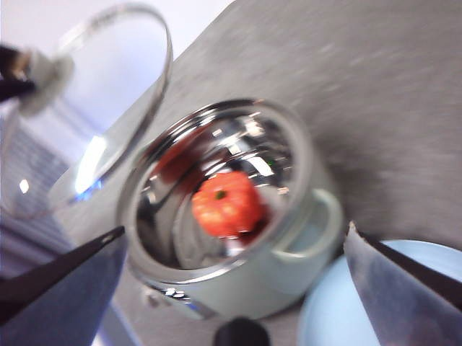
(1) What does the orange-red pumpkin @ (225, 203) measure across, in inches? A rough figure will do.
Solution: 3 in
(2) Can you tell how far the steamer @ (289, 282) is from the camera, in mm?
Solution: 316 mm
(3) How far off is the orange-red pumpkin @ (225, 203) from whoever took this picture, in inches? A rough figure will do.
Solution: 14 in
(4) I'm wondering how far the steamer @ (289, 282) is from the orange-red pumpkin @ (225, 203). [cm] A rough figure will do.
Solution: 10 cm
